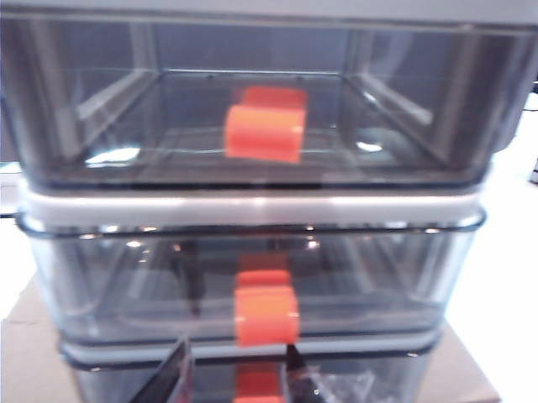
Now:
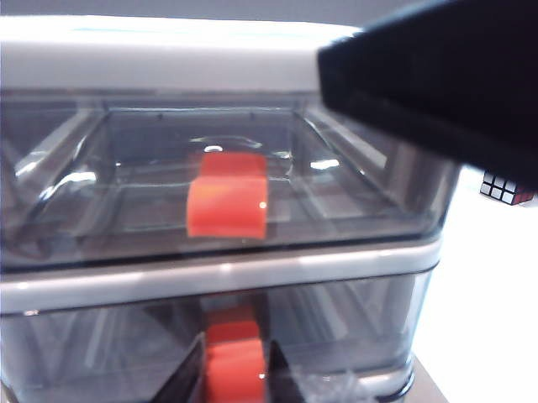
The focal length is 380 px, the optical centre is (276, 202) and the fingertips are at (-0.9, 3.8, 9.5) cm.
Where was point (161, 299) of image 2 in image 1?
[200, 232]
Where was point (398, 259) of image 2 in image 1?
[436, 207]
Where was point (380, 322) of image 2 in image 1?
[412, 283]
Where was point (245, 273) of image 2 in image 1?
[278, 208]
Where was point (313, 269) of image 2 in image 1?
[345, 210]
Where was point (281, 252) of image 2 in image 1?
[313, 190]
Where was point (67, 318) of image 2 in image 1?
[116, 251]
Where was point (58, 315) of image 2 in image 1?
[107, 244]
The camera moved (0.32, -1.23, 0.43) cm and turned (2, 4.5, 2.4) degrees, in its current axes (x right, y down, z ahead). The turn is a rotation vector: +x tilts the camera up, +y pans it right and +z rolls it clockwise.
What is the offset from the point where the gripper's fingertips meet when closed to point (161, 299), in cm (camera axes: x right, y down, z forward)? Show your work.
Match in image 1: (200, 232)
Lens distortion: small
With the camera's turn undone = (200, 232) rotated by (-2, -4.5, -2.4) degrees = (170, 250)
Shift in y = 250 − 299 = -49 px
Pixels from centre = 250 − 202 = 48 px
Depth = (focal length × move down − pixels from centre × move ahead) / shift = (380 × (-1.23) − 48 × 0.43) / (-49) = (-467.4 − 20.64) / (-49) = -488.04 / (-49) = 10.0 cm
Right of the camera = (x − centre x) × depth / focal length = (161 − 276) × 10.0 / 380 = -3.0 cm
Down from the camera = (y − centre y) × depth / focal length = (299 − 202) × 10.0 / 380 = 2.6 cm
Offset = (right, down, depth) − fingertips = (-3.0, 2.6, 10.0) − (-0.9, 3.8, 9.5) = (-2.1, -1.2, 0.5) cm
Would the fingertips close on that exact spot? maybe
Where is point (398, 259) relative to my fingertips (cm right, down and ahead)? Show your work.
Match in image 1: (436, 207)
Lens distortion: small
With the camera's turn undone = (436, 207) rotated by (-2, -4.5, -2.4) degrees = (402, 214)
Shift in y = 214 − 259 = -45 px
Pixels from centre = 214 − 202 = 12 px
Depth = (focal length × move down − pixels from centre × move ahead) / shift = (380 × (-1.23) − 12 × 0.43) / (-45) = (-467.4 − 5.16) / (-45) = -472.56 / (-45) = 10.5 cm
Right of the camera = (x − centre x) × depth / focal length = (398 − 276) × 10.5 / 380 = 3.4 cm
Down from the camera = (y − centre y) × depth / focal length = (259 − 202) × 10.5 / 380 = 1.6 cm
Offset = (right, down, depth) − fingertips = (3.4, 1.6, 10.5) − (-0.9, 3.8, 9.5) = (4.3, -2.2, 1.0) cm
Would the fingertips close on that exact spot? no
